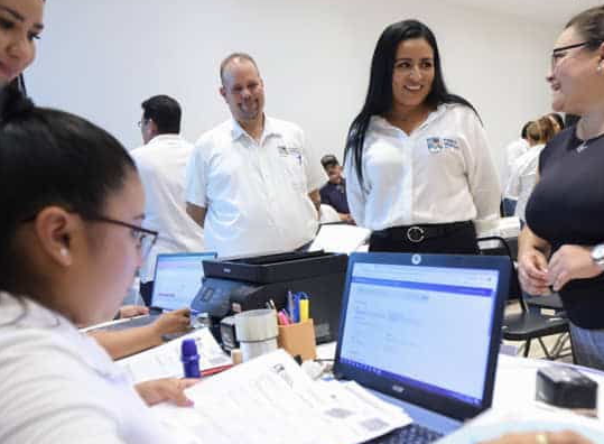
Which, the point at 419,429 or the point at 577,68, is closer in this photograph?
the point at 419,429

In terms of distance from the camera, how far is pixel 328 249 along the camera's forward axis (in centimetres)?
175

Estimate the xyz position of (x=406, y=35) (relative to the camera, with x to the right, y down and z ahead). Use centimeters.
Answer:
(39, -69, 193)

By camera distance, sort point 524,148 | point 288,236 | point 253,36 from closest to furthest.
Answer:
point 288,236, point 253,36, point 524,148

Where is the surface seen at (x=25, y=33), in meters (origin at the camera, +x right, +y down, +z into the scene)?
(-0.61, -0.41, 1.12)

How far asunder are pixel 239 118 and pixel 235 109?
5 centimetres

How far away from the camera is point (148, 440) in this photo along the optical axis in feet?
1.79

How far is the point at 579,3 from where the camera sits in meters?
7.22

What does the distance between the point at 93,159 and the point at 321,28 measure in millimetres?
5118

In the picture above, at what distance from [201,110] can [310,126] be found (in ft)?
4.20

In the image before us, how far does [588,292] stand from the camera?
1.34m

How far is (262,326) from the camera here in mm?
1115

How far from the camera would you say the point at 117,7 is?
4095 mm

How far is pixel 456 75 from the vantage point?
679 centimetres

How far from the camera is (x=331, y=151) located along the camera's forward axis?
5.53 meters

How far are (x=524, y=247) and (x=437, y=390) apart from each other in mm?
890

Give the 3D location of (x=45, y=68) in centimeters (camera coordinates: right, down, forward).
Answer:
(-193, -113, 376)

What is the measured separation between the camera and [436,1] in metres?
6.42

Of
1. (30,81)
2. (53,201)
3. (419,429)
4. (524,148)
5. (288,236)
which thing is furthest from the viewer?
(524,148)

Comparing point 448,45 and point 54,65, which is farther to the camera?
point 448,45

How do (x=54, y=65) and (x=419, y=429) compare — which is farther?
(x=54, y=65)

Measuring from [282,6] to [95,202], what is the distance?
491cm

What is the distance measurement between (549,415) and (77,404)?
0.75 meters
